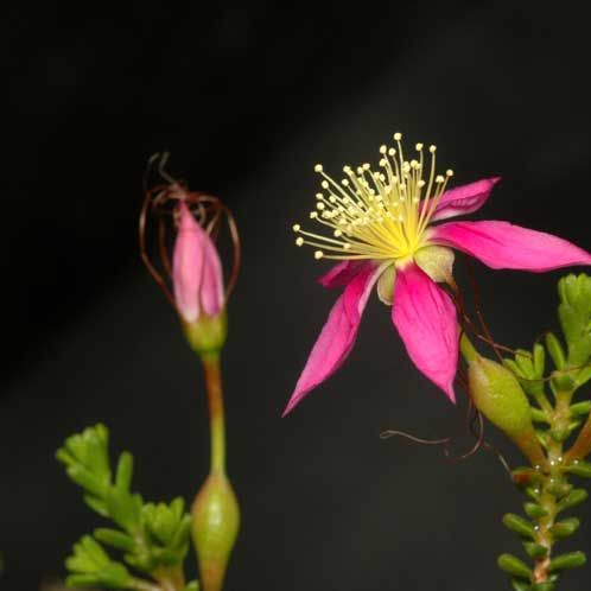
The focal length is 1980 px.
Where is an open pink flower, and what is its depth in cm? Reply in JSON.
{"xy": [411, 256], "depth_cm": 12.8}
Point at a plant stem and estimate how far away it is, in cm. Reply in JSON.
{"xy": [552, 483], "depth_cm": 11.6}
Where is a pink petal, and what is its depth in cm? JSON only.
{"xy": [513, 247], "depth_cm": 12.1}
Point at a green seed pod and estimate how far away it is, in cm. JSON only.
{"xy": [502, 401], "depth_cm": 11.5}
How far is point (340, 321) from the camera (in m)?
0.122
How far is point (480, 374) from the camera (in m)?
0.116
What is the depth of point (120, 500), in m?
0.102
